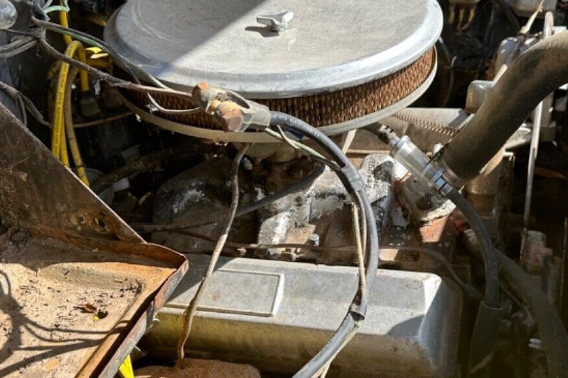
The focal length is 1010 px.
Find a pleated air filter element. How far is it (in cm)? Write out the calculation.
Pixel: (293, 63)
Edge pixels: (104, 36), (435, 42)
Size in the image = √((435 − 104)² + (42 − 36)²) = 331 px
Real size ≈ 35.9 cm
Distance = focal length × real size / size in the image = 1010 × 35.9 / 331 = 109.5 cm
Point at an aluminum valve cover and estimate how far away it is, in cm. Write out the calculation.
Pixel: (311, 314)
Edge pixels: (162, 308), (456, 333)
Size in the image = √((456 − 162)² + (333 − 308)²) = 295 px
Real size ≈ 30.3 cm
Distance = focal length × real size / size in the image = 1010 × 30.3 / 295 = 103.7 cm
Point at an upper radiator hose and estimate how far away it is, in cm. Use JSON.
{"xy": [566, 70], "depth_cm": 104.8}
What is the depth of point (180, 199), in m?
1.180
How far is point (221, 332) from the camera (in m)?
1.048
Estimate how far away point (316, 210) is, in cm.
117.2
